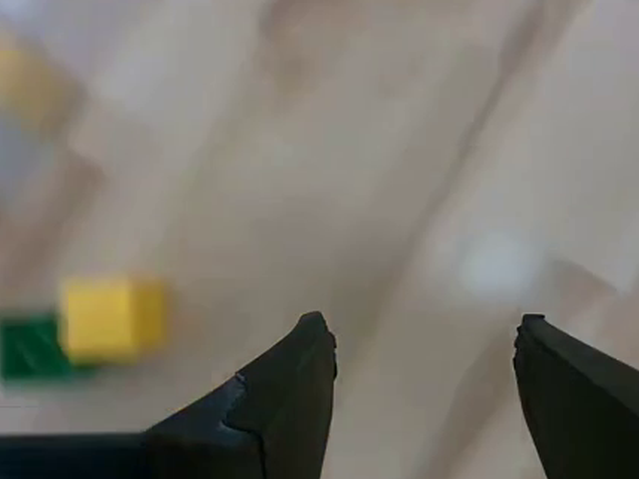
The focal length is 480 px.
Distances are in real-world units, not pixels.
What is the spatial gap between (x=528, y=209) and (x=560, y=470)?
6.31 inches

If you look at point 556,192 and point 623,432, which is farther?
point 556,192

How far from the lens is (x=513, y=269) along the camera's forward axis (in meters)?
0.22

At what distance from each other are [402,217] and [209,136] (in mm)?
101

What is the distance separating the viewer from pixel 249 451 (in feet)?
0.18

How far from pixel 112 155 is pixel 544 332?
0.22 meters

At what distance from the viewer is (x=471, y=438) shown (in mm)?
213

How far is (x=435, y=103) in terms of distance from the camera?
0.745 ft

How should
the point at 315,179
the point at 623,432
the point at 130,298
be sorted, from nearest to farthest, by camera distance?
the point at 623,432
the point at 130,298
the point at 315,179

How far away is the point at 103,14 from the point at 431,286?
207 millimetres

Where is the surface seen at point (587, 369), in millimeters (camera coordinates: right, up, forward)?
(43, -21, 72)

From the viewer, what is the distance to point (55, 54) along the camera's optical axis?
25.4cm

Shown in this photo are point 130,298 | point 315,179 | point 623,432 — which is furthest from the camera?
point 315,179

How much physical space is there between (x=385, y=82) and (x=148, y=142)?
0.12 m

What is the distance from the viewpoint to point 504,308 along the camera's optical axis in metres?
0.22

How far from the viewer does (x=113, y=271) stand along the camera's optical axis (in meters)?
0.24

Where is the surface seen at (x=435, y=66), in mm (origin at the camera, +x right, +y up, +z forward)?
(56, 83, 228)

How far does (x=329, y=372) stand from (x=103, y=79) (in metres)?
0.21

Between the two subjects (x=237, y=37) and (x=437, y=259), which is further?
(x=237, y=37)

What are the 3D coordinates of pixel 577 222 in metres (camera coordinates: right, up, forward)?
(0.121, 0.008, 0.214)

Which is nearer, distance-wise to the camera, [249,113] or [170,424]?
[170,424]

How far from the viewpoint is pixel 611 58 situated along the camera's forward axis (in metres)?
0.22

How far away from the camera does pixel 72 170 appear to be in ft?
0.82
